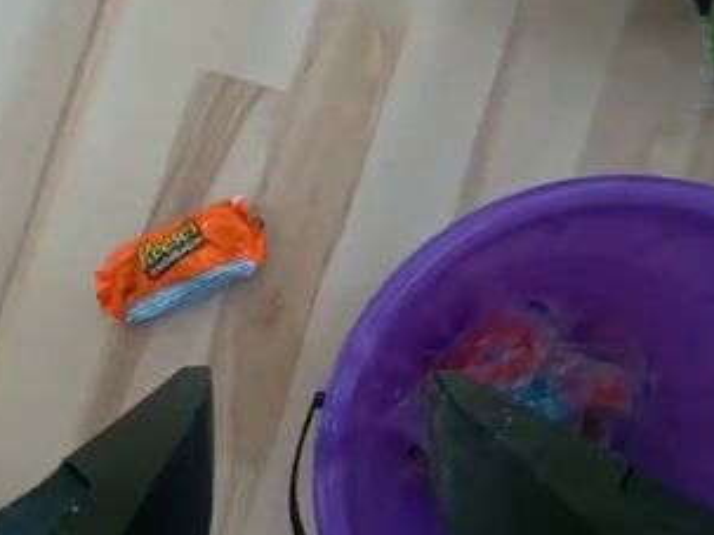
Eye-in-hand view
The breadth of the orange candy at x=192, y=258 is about four centimetres.
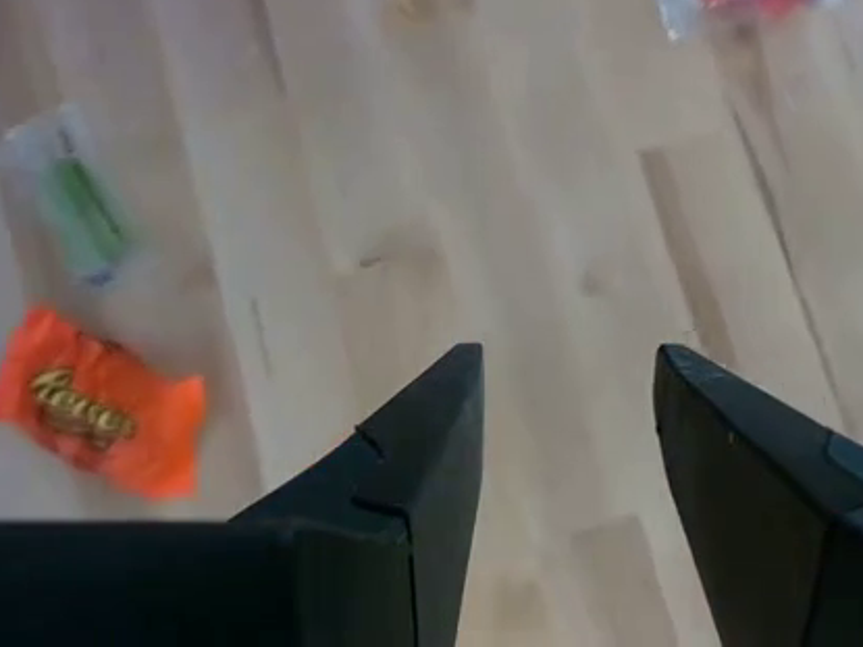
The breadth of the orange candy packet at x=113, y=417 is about five centimetres.
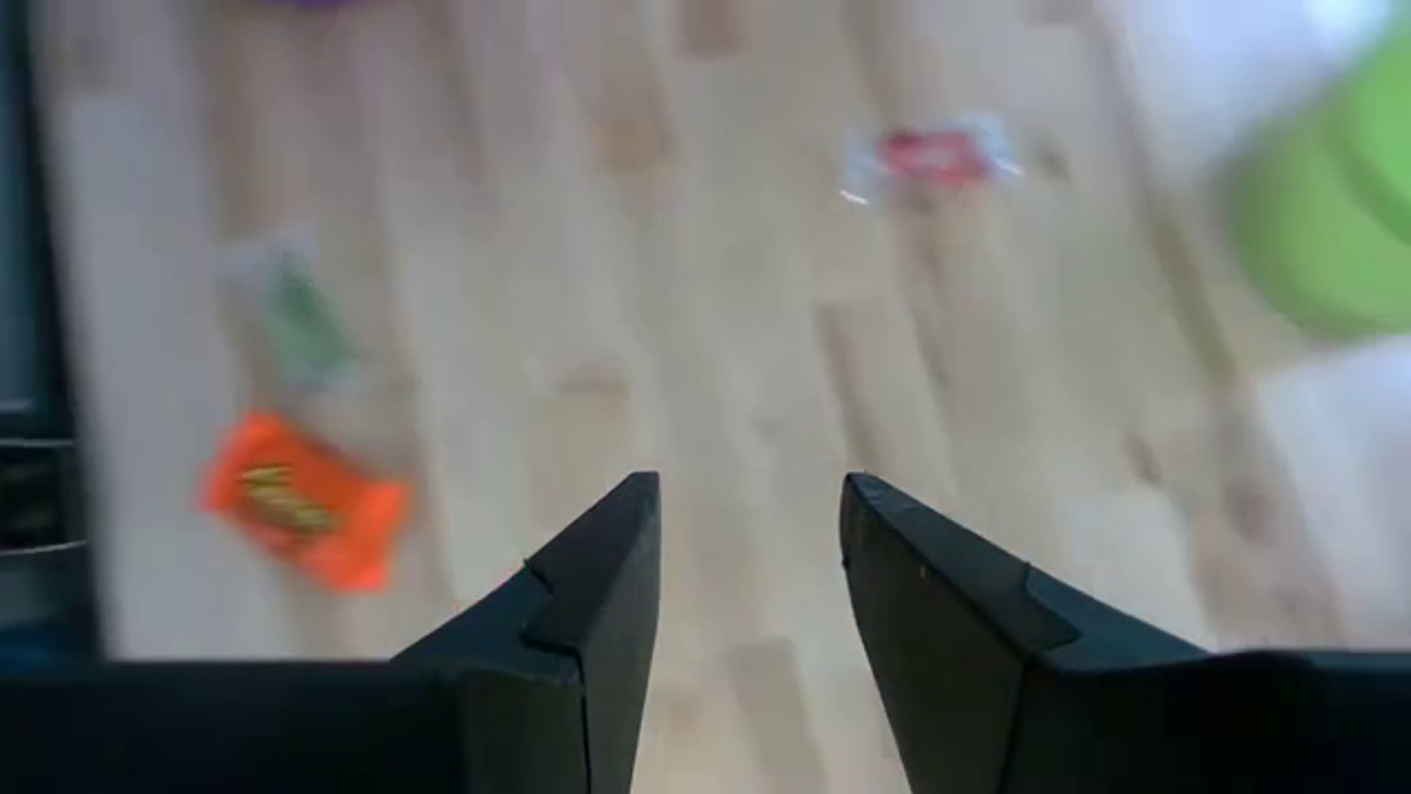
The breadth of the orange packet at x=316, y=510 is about five centimetres.
